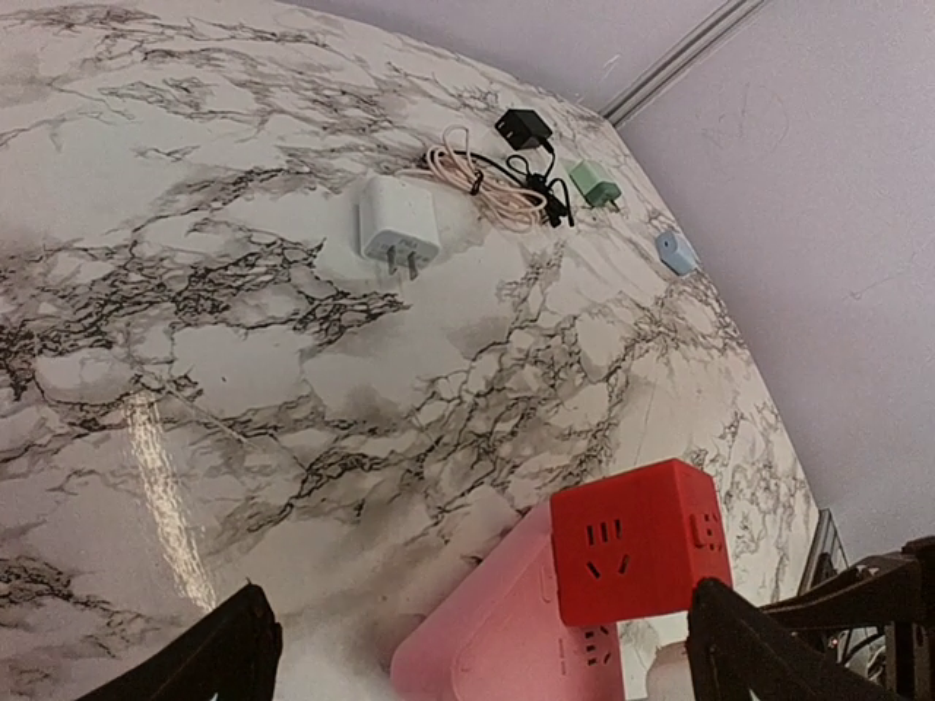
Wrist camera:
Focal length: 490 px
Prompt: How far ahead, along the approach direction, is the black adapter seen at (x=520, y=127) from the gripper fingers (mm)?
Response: About 416 mm

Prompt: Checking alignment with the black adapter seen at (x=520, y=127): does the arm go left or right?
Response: Right

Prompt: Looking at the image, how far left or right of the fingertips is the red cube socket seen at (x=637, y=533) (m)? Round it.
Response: 0.06 m right

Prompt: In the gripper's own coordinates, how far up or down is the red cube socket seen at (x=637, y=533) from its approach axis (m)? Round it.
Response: 0.04 m down

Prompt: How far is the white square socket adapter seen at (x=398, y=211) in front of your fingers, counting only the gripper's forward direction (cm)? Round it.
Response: About 20 cm

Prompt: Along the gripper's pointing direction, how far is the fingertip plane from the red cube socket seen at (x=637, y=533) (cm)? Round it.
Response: About 7 cm

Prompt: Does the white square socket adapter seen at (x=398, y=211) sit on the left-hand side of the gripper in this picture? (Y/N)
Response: Y

